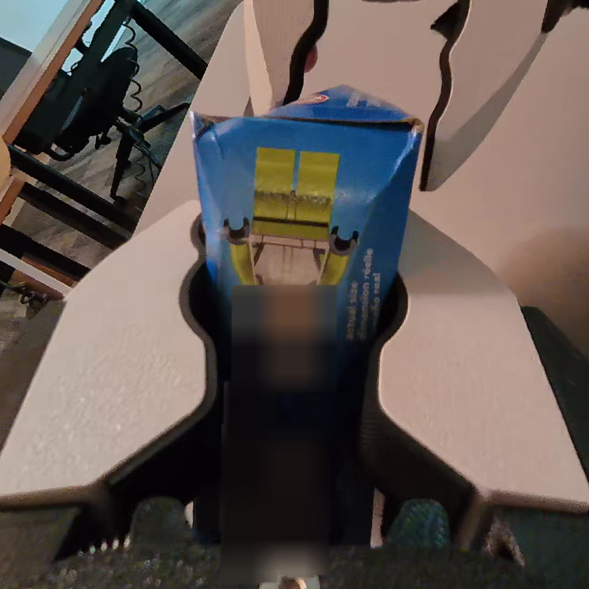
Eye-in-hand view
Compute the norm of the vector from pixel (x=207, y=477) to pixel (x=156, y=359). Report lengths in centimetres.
1.9cm

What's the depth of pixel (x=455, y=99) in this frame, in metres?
0.142m

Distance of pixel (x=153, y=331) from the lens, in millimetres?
86mm

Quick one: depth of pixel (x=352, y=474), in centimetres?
10.3cm

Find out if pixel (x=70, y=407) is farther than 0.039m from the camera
Yes

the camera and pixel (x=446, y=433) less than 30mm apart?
No

